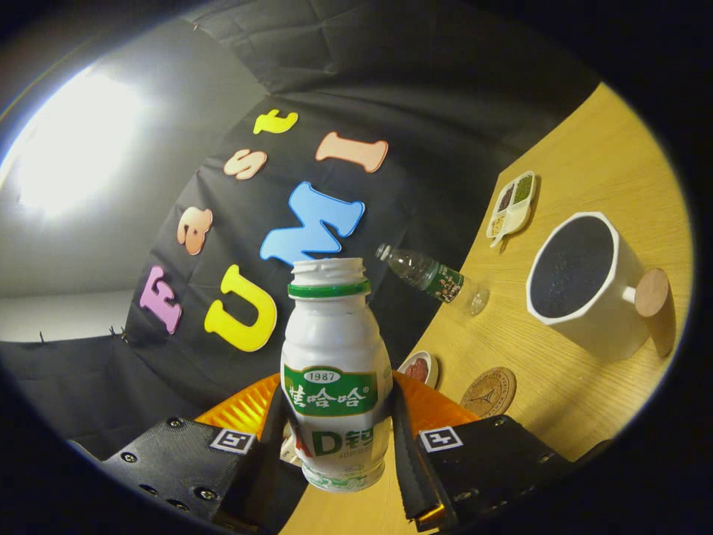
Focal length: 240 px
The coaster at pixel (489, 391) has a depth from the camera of 228 mm.
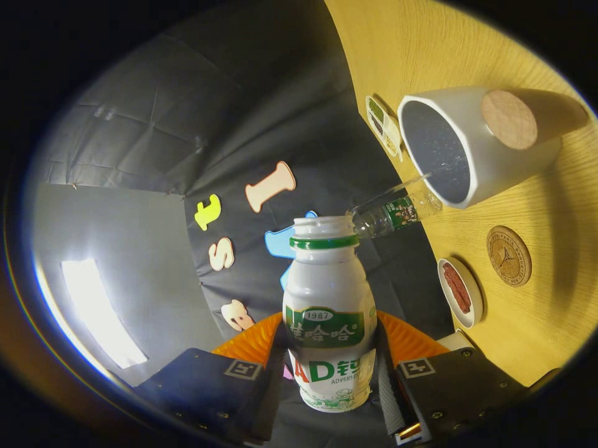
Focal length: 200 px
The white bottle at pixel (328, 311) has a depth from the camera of 90 mm.
